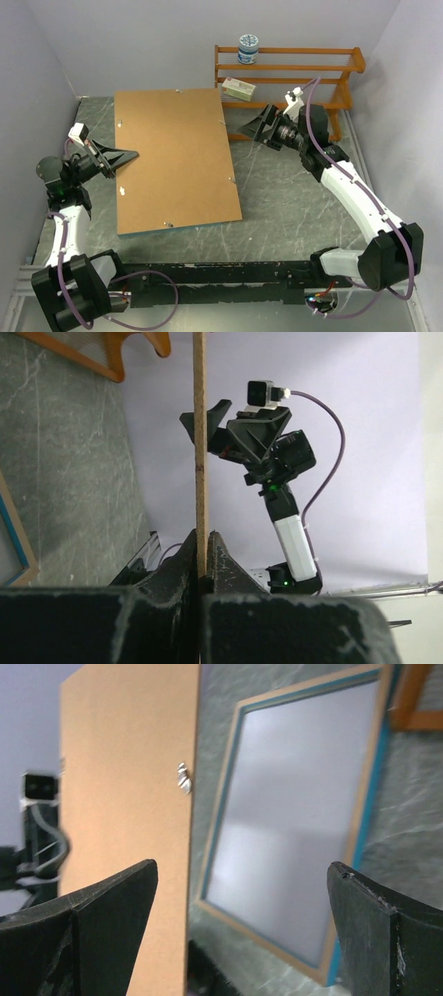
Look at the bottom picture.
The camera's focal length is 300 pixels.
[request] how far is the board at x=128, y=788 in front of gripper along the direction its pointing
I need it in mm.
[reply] 103
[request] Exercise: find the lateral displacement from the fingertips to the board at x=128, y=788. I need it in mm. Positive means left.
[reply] +99
